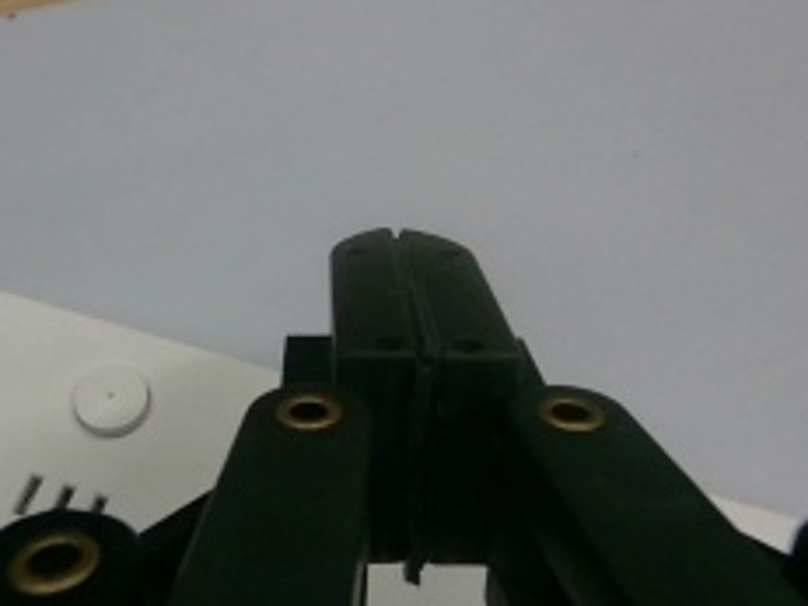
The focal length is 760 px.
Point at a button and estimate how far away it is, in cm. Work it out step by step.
Position in the image: (113, 401)
Edges: (71, 401), (148, 401)
Size in the image = 148 − 71 = 77 px
Physical size ≈ 1.5 cm
Distance = focal length × physical size ÷ size in the image = 760 × 1.5 ÷ 77 = 14.8 cm
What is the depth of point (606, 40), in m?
0.29
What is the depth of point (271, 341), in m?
0.20
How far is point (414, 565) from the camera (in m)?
0.09
